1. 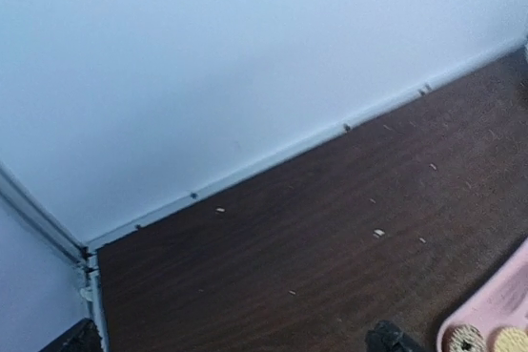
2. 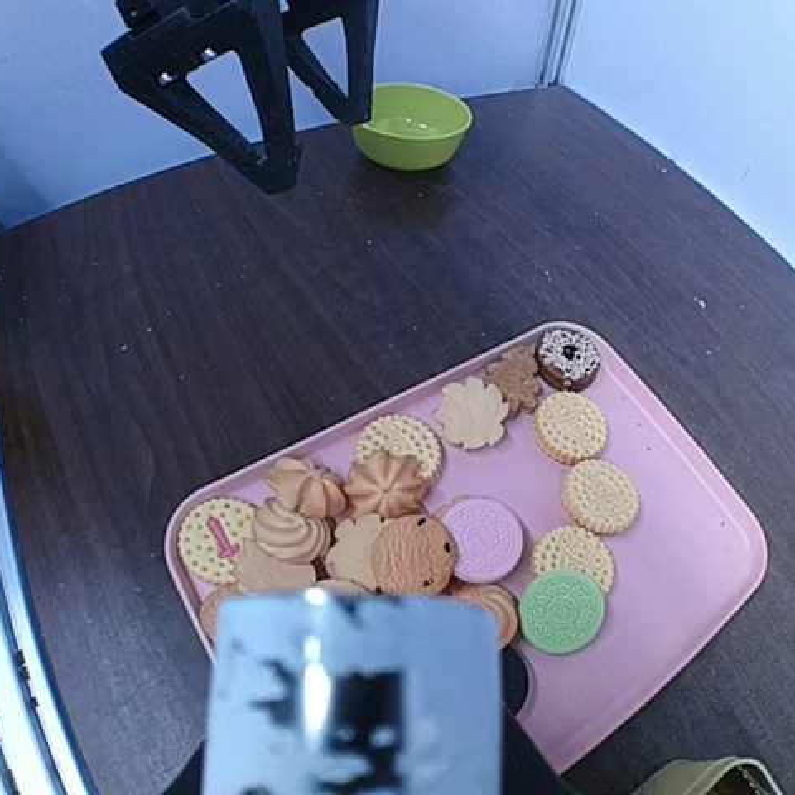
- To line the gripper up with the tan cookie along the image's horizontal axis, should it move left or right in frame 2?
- Right
